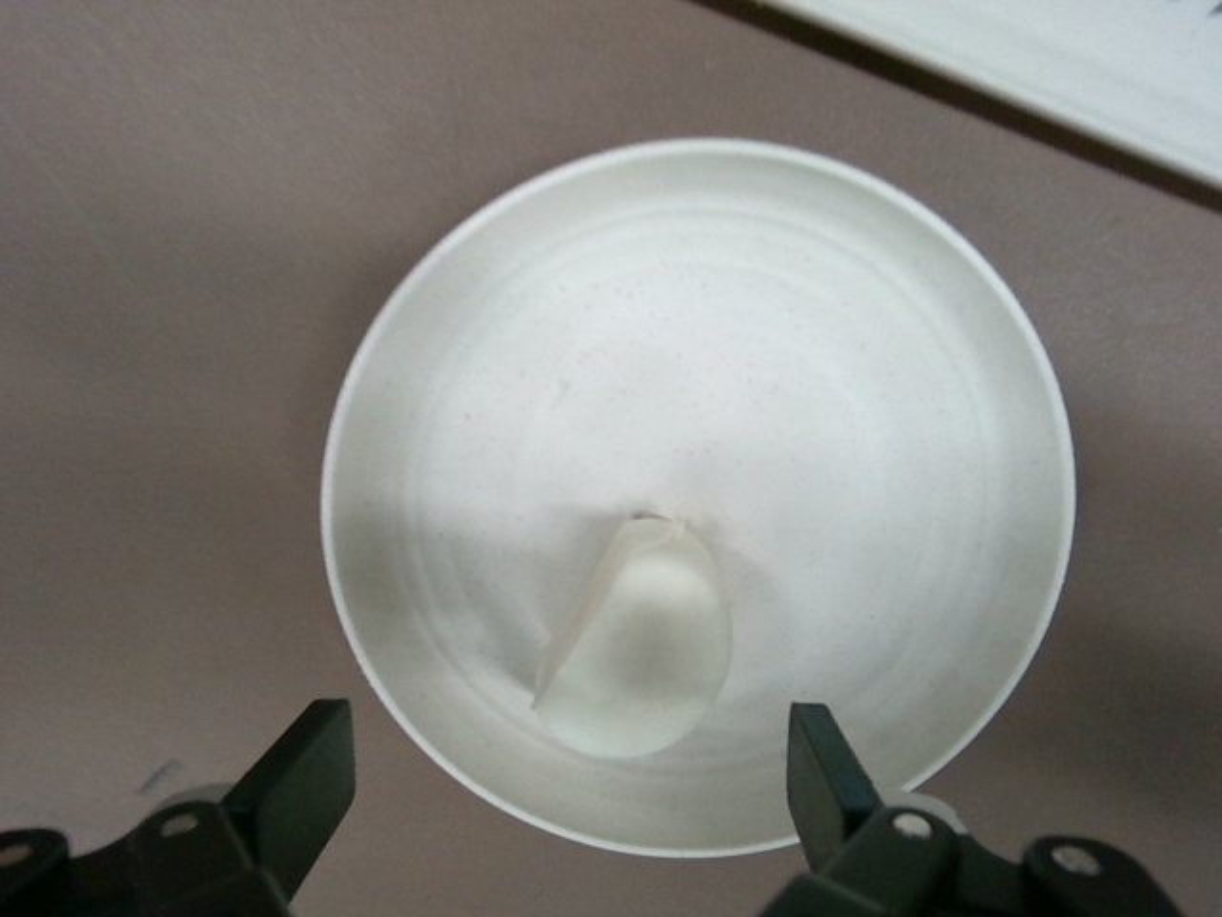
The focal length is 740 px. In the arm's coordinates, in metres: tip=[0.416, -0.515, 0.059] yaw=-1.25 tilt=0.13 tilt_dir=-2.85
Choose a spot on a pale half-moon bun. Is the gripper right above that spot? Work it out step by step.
Pale half-moon bun: pixel (642, 648)
Where the gripper would land: (581, 646)
Gap right in the image ≈ 0.018 m
Gap up in the image ≈ 0.000 m
Image right, in the arm's axes = (cos(yaw), sin(yaw)) = (cos(-1.25), sin(-1.25)) = (0.315, -0.949)
Image up, in the arm's axes = (-sin(yaw), cos(yaw)) = (0.949, 0.315)
Move = gap right * image right + gap up * image up = 0.018 * (0.315, -0.949) + 0.000 * (0.949, 0.315) = (0.006, -0.017) m
Target = tip + move = (0.416, -0.515) + (0.006, -0.017) = (0.422, -0.532) m
Distance to move = sqrt(0.006^2 + (-0.017)^2) = 0.018 m
Lined up (within 0.02 m)? 0.018 < 0.02, so yes
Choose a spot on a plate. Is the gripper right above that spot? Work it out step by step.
Plate: pixel (823, 383)
Where the gripper would land: (581, 646)
Gap right in the image ≈ 0.070 m
Gap up in the image ≈ 0.074 m
Image right, in the arm's axes = (cos(yaw), sin(yaw)) = (cos(-1.25), sin(-1.25)) = (0.315, -0.949)
Image up, in the arm's axes = (-sin(yaw), cos(yaw)) = (0.949, 0.315)
Move = gap right * image right + gap up * image up = 0.070 * (0.315, -0.949) + 0.074 * (0.949, 0.315) = (0.092, -0.043) m
Target = tip + move = (0.416, -0.515) + (0.092, -0.043) = (0.508, -0.558) m
Distance to move = sqrt(0.092^2 + (-0.043)^2) = 0.102 m
Lined up (within 0.02 m)? 0.102 >= 0.02, so no
